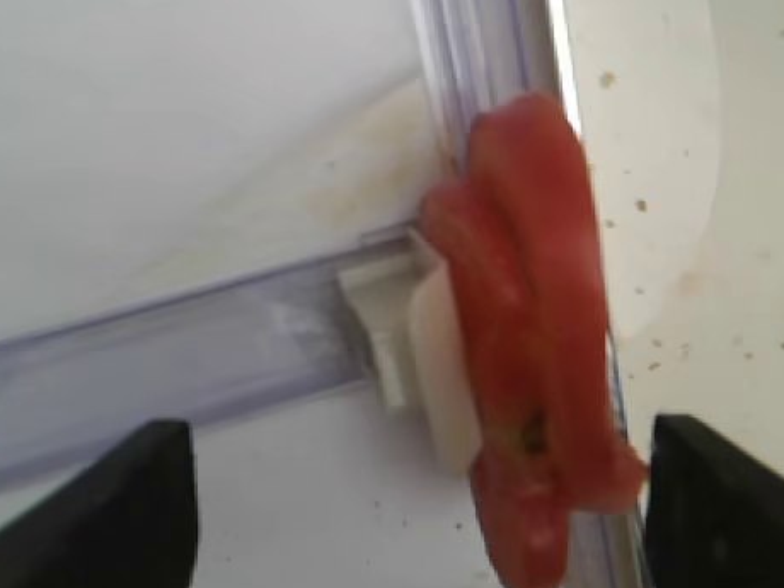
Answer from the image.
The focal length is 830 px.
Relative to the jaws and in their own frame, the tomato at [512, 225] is two centimetres right, three centimetres up and four centimetres forward.
